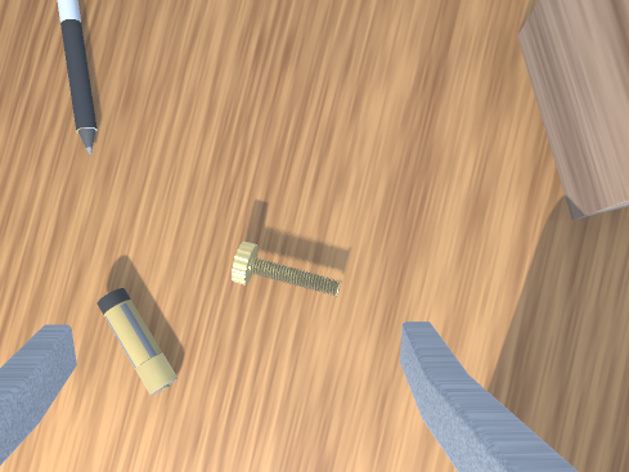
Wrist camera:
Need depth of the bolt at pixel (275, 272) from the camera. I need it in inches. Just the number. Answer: 9.9
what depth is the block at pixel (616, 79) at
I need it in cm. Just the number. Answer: 20.8
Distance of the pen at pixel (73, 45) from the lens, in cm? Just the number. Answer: 27.4
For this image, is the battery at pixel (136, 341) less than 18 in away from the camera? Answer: yes
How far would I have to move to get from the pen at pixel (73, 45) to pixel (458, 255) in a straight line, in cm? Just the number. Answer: 21.0
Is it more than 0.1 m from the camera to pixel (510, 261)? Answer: yes
